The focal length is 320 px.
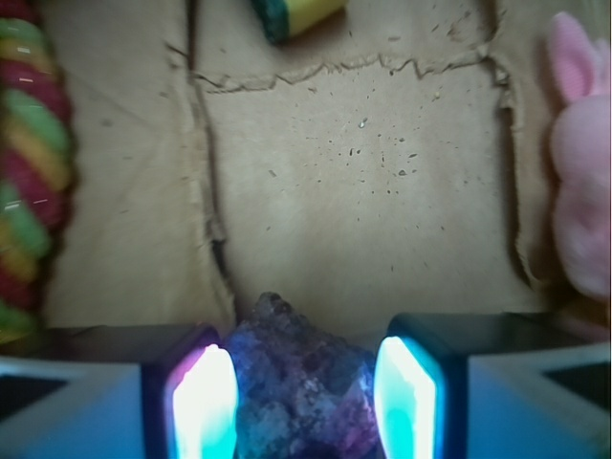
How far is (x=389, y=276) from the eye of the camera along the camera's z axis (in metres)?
0.11

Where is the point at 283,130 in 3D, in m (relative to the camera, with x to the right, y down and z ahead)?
(-0.002, -0.036, 0.111)

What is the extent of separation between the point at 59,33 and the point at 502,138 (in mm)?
161

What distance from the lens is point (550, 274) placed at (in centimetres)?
10.2

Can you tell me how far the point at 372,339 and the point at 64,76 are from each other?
142mm

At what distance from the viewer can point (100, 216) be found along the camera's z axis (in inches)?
4.28

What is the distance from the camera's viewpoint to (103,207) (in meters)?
0.11

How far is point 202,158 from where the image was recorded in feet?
0.35

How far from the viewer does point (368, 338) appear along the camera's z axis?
0.361ft

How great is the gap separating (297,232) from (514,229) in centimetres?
7.7

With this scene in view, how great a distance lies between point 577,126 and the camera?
8.5 cm

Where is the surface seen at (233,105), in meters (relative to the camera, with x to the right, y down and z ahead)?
(-0.020, -0.045, 0.111)

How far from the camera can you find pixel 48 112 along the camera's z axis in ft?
0.31

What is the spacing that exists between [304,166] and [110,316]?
8.7cm

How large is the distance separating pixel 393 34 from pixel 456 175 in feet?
0.18

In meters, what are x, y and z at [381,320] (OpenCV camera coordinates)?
(0.032, 0.031, 0.110)

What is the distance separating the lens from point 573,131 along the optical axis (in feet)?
0.28

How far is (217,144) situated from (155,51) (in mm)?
38
